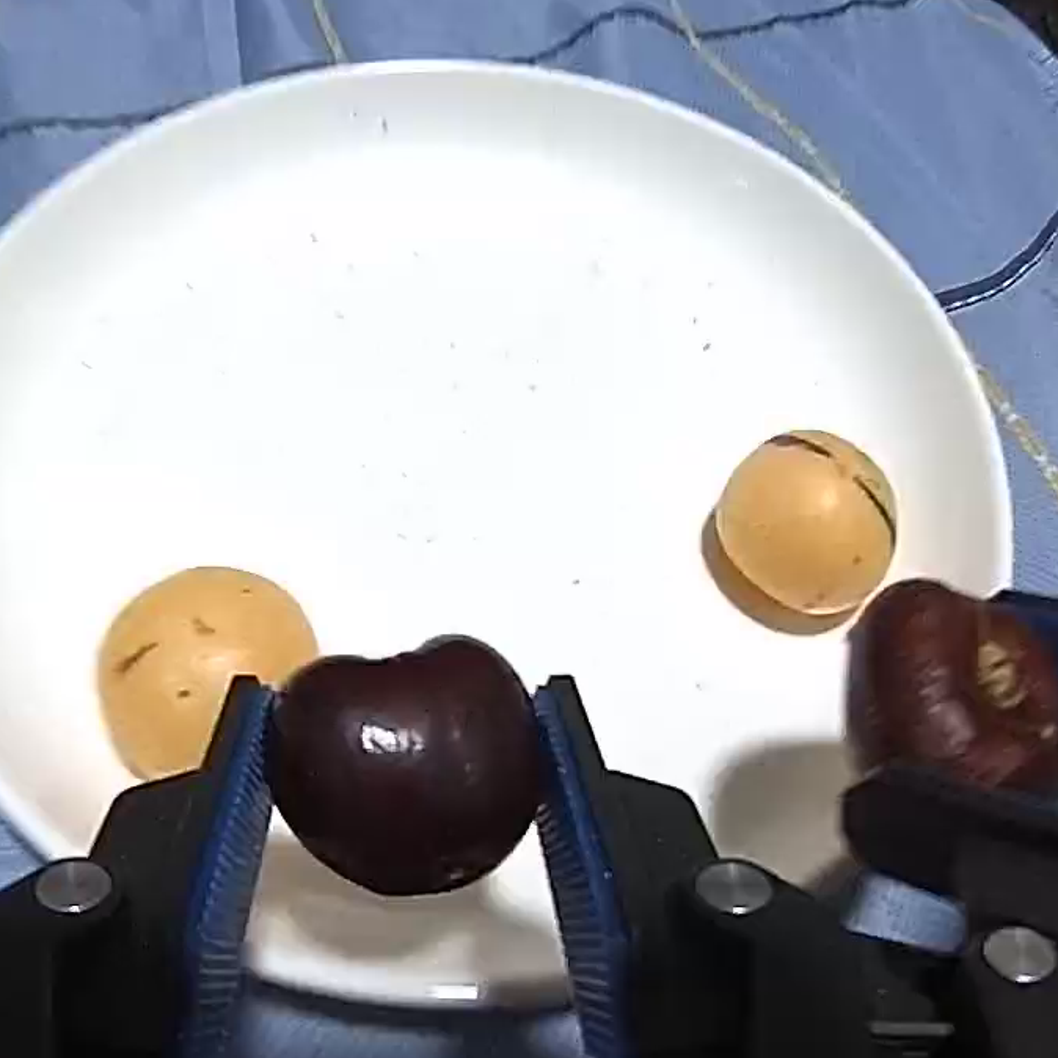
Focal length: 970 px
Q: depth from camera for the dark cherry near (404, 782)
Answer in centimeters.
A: 10.1 centimeters
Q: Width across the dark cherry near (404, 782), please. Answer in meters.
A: 0.031 meters
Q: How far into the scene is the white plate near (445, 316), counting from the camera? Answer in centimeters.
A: 26.1 centimeters
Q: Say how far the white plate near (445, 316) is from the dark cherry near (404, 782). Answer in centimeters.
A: 17.7 centimeters
